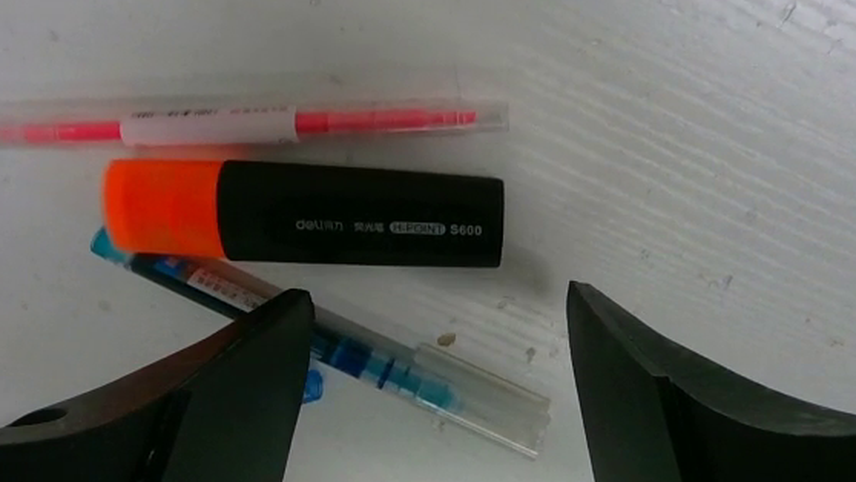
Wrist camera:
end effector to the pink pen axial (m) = 0.040
